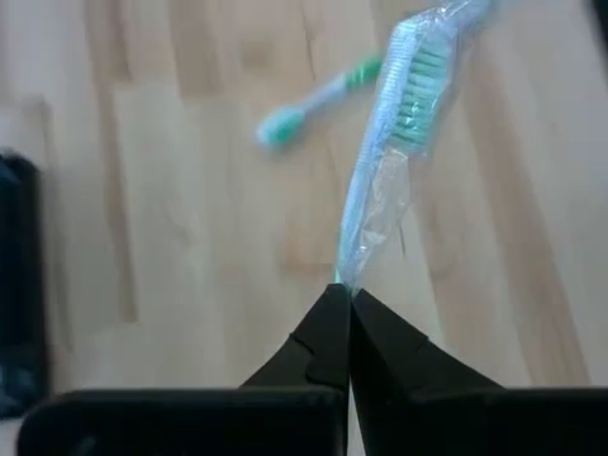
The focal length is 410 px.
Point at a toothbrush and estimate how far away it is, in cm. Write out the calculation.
Pixel: (281, 127)
Opposite edges: (261, 142), (380, 56)
Size in the image = sqrt((380 - 261)**2 + (142 - 56)**2) = 147 px
Physical size ~ 11.9 cm
Depth = focal length * physical size / size in the image = 410 * 11.9 / 147 = 33.2 cm
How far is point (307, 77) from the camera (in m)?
0.325
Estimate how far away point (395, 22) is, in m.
0.334
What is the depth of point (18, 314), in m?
0.249
